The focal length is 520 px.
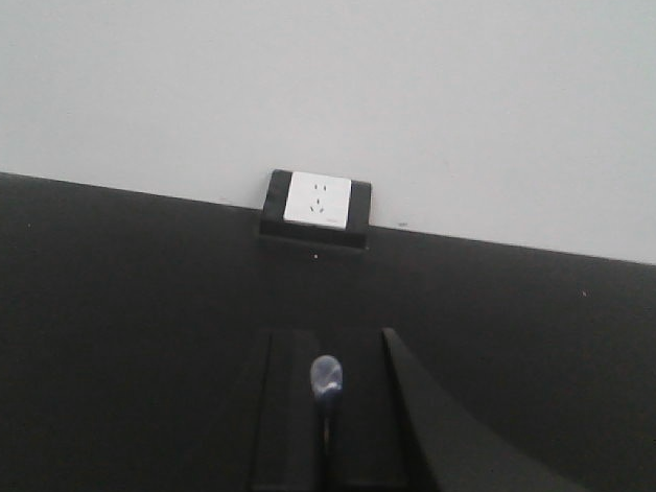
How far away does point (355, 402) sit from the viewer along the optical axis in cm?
8.9

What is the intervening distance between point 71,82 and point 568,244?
747mm

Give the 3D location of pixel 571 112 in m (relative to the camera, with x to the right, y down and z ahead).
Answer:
(0.323, -0.178, 0.686)

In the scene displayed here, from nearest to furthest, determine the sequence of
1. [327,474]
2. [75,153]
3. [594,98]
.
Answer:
[327,474] < [594,98] < [75,153]

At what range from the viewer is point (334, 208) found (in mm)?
705

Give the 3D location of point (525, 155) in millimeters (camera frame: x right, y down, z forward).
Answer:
(274, -126, 717)

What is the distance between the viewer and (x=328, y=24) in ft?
2.141

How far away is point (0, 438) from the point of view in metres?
0.356

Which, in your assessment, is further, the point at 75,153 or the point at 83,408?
the point at 75,153

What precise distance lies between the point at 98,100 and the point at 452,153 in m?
0.498

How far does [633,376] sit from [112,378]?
484mm

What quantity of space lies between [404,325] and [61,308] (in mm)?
340

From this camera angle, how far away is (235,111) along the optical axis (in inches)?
27.93

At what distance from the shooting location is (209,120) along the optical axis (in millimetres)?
718

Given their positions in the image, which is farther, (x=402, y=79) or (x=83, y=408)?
(x=402, y=79)

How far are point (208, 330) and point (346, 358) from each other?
0.414 meters

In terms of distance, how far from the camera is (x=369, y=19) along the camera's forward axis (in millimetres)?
647

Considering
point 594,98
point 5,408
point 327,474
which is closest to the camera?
point 327,474

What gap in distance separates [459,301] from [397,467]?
552 millimetres

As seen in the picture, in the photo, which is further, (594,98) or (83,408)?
(594,98)

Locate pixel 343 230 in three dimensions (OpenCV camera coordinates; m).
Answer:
(0.020, -0.021, 0.690)

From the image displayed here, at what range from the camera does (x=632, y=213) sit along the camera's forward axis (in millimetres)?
746

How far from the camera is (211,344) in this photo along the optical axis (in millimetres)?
476
